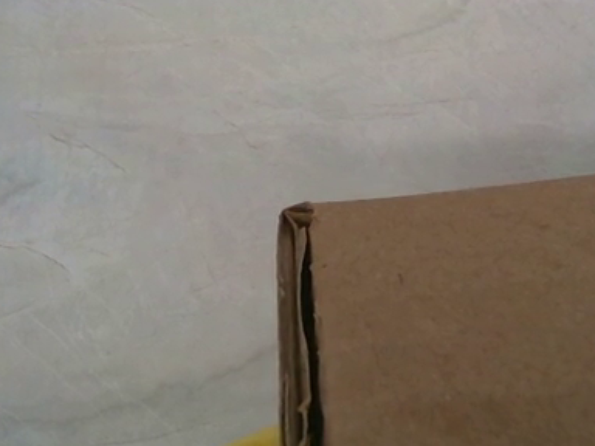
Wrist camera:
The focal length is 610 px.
The camera sees pixel (400, 90) at a depth of 29.2 cm.
The camera sees pixel (189, 304) at a depth of 24.2 cm.
The camera sees pixel (146, 84) at a depth of 32.1 cm.
